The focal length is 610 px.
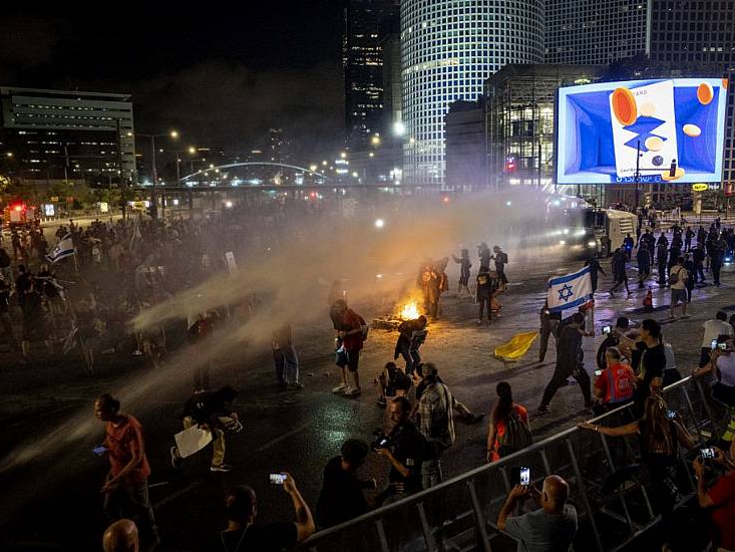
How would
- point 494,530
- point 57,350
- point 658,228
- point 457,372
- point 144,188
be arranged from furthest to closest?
point 144,188 → point 658,228 → point 57,350 → point 457,372 → point 494,530

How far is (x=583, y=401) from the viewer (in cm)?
946

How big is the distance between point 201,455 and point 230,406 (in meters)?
1.61

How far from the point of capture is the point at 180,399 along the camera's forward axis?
32.9 ft

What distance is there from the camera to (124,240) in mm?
26202

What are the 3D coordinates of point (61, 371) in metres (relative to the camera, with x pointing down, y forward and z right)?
(1.84, 11.86, -5.88)

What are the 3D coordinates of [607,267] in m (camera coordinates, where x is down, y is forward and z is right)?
(-0.37, 26.41, 10.45)

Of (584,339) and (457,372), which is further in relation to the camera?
(584,339)

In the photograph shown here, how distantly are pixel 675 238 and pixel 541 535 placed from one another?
19241mm

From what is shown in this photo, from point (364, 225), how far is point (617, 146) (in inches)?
776

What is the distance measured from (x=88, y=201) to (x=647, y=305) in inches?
2967

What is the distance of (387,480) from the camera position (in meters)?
6.95

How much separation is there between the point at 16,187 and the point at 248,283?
5117 centimetres

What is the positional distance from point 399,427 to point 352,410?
12.4 feet

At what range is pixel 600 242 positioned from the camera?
2996 cm

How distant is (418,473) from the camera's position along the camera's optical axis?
5660mm

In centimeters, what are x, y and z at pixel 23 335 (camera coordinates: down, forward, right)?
(125, 1287, -717)

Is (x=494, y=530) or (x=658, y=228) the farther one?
(x=658, y=228)

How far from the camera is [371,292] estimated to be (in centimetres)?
1999

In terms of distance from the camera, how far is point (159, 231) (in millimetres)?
30719

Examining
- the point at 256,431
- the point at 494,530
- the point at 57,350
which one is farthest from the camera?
the point at 57,350

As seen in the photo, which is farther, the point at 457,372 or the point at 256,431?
the point at 457,372

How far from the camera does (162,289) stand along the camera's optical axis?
17.5 metres
